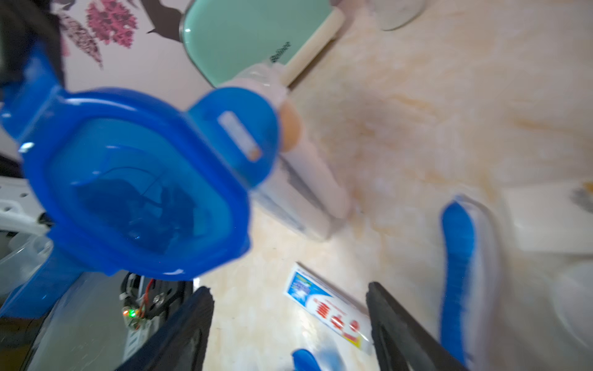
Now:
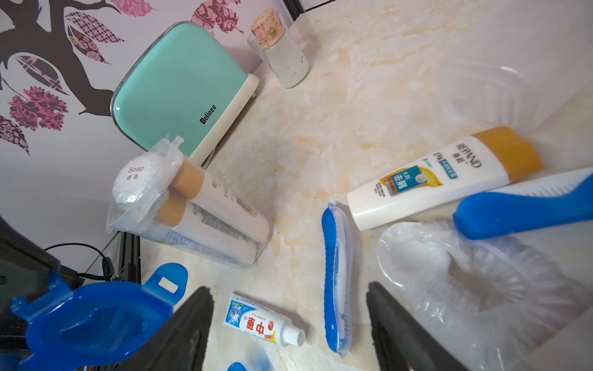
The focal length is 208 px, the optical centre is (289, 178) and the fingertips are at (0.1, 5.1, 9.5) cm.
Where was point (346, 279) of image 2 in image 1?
[483, 311]
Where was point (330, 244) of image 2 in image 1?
[456, 253]
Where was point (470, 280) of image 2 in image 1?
out of view
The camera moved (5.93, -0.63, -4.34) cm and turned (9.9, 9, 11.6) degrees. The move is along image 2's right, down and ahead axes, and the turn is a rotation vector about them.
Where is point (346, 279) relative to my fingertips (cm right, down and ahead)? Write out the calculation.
Match in image 1: (483, 311)
Lens distortion: small
Without the rotation = (483, 311) rotated by (-9.9, -9, -11.6) degrees = (470, 305)
Shift in x = 470 - 346 = 124 px
Pixels from centre = 470 - 289 = 181 px
Depth = (focal length * move right - pixels from centre * move ahead) / shift = (208 * 5.93 - 181 * (-4.34)) / 124 = (1233.44 - (-785.54)) / 124 = 2018.98 / 124 = 16.3 cm
Right of the camera ≈ 4.5 cm
Down from the camera ≈ 7.4 cm
Offset = (right, down, depth) - fingertips = (4.5, 7.4, 16.3) - (0.1, 5.1, 9.5) = (4.4, 2.3, 6.8) cm
Would the fingertips close on that exact spot? no
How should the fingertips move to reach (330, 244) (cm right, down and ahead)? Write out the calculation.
Match in image 1: (456, 253)
Lens distortion: small
Without the rotation = (456, 253) rotated by (-9.9, -9, -11.6) degrees = (430, 254)
Shift in x = 430 - 330 = 100 px
Pixels from centre = 430 - 289 = 141 px
Depth = (focal length * move right - pixels from centre * move ahead) / shift = (208 * 5.93 - 141 * (-4.34)) / 100 = (1233.44 - (-611.94)) / 100 = 1845.38 / 100 = 18.5 cm
Right of the camera ≈ 3.6 cm
Down from the camera ≈ 5.4 cm
Offset = (right, down, depth) - fingertips = (3.6, 5.4, 18.5) - (0.1, 5.1, 9.5) = (3.5, 0.3, 9.0) cm
Would the fingertips close on that exact spot? no
